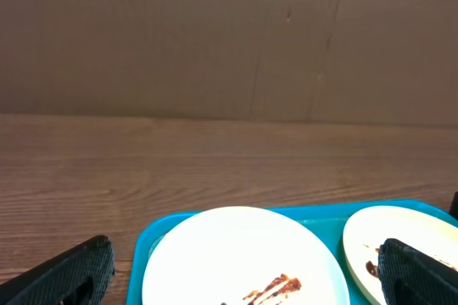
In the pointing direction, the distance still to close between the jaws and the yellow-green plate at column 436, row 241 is 19.1 centimeters.
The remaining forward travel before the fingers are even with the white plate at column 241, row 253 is 14.8 centimeters.
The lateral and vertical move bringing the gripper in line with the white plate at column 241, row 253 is 0.5 centimeters to the left and 15.6 centimeters down.
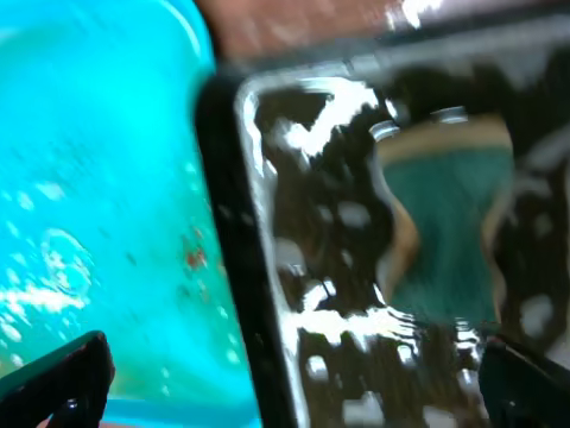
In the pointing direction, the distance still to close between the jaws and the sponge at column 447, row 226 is 8.5 centimeters.
